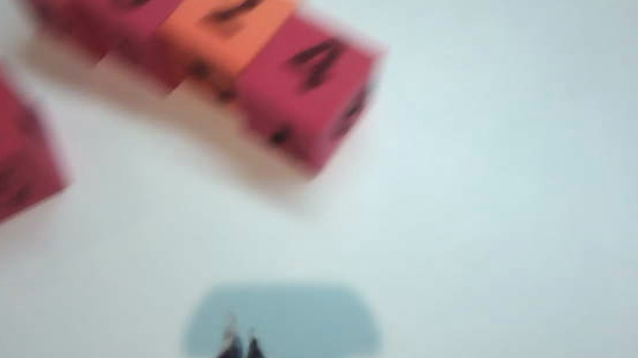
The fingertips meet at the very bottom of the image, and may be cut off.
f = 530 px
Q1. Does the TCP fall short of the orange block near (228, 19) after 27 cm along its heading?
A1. no

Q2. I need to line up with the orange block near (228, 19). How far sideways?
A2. 2.7 cm to the left

